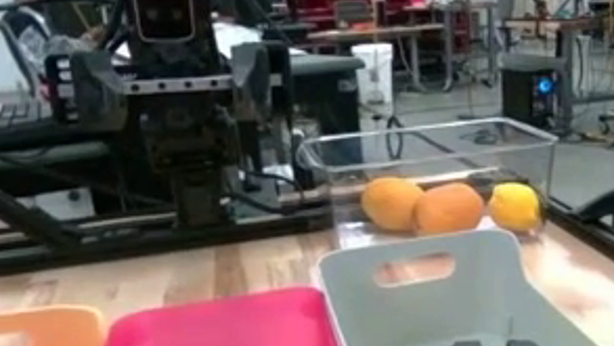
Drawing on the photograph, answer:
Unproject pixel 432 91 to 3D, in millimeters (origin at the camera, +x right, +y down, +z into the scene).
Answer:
(925, -591, 4983)

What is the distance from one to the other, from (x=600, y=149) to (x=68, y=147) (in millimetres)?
3986

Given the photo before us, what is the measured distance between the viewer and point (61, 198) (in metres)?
1.00

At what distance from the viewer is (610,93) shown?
194.84 inches

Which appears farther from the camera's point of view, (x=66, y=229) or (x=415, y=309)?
(x=66, y=229)

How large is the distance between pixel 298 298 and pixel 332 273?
2.9 cm

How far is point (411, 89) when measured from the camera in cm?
494.1

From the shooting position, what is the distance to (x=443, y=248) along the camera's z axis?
0.46 m

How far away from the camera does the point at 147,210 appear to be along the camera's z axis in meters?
0.87

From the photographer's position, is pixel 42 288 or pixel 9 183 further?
pixel 9 183

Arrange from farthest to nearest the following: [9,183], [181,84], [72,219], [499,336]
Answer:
[9,183], [72,219], [181,84], [499,336]

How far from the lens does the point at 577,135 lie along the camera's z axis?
457.8 centimetres

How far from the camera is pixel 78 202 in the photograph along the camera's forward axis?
99.3 cm

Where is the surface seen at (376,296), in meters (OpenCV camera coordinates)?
(0.047, 0.084, 0.457)

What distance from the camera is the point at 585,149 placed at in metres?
4.28

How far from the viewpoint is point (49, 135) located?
3.320 feet

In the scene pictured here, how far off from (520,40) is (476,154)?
4812 mm

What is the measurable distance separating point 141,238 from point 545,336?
1.520ft

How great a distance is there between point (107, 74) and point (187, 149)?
0.617 ft

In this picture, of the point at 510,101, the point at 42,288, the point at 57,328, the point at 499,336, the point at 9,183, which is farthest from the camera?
the point at 510,101

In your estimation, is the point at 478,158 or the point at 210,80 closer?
the point at 210,80

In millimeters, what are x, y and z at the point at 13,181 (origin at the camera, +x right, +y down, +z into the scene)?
(-373, 16, 967)

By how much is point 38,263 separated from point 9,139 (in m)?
0.32
